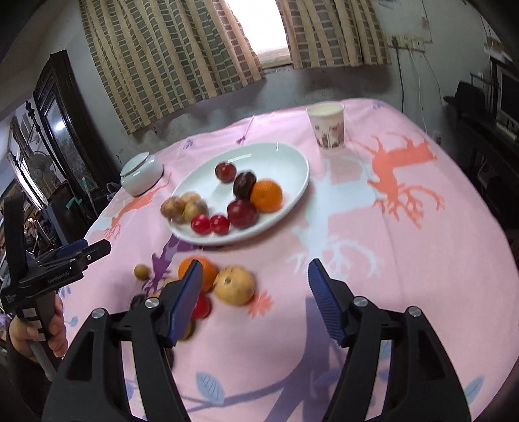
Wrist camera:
Prompt: Measuring horizontal pixel position from the image's left edge, is the dark purple fruit at <244, 183> nearer to that edge than the paper cup?
Response: yes

Prompt: With pixel rows counted downward from the top edge, which has the smaller row number, the dark purple fruit at <244, 183> or the paper cup?
Response: the paper cup

Prompt: When handing tools across in bottom-to-top image order, which of the paper cup or the dark purple fruit at <244, 183> passes over first?
Response: the dark purple fruit

Prompt: To shift a zoomed-in viewing window from the paper cup over to the dark purple fruit at <244, 183>, would the window move right or left?
Response: left

